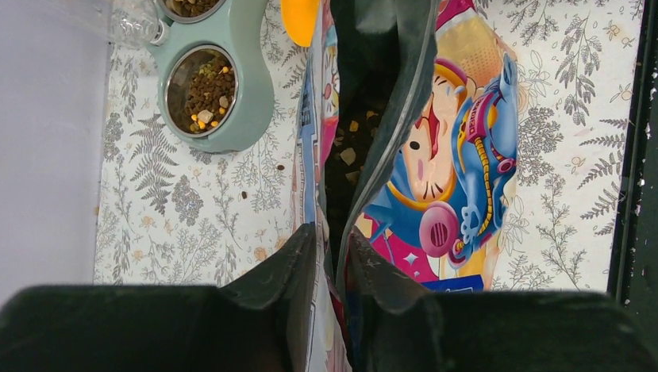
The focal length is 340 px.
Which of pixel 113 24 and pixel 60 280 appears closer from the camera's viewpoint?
pixel 113 24

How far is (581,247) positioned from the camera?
33.0cm

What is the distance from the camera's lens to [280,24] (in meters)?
0.452

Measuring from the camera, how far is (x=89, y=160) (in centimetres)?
57.0

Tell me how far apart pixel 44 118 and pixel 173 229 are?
9.87 inches

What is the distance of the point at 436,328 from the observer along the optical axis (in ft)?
0.108

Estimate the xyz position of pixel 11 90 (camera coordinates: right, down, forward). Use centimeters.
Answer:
(-43.4, -13.0, 46.9)

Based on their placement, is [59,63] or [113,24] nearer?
[113,24]

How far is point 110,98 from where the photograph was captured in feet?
1.849

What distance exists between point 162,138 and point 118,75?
5.63 inches

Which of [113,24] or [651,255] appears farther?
[113,24]

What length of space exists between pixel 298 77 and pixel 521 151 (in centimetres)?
27.7

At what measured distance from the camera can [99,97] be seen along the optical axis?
22.47 inches

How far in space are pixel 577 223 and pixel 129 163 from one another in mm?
609

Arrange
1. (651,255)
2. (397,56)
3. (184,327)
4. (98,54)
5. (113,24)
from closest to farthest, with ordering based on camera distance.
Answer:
1. (184,327)
2. (397,56)
3. (651,255)
4. (113,24)
5. (98,54)

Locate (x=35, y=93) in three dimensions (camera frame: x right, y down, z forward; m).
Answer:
(-0.424, -0.134, 0.494)

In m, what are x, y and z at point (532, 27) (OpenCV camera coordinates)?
(0.210, -0.164, 0.348)

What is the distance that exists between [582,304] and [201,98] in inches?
18.95

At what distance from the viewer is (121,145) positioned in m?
0.554

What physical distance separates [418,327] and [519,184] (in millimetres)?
365

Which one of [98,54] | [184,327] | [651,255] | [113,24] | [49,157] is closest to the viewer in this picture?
[184,327]

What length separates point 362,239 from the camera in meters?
0.124

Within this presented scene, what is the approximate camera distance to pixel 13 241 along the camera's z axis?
482 mm
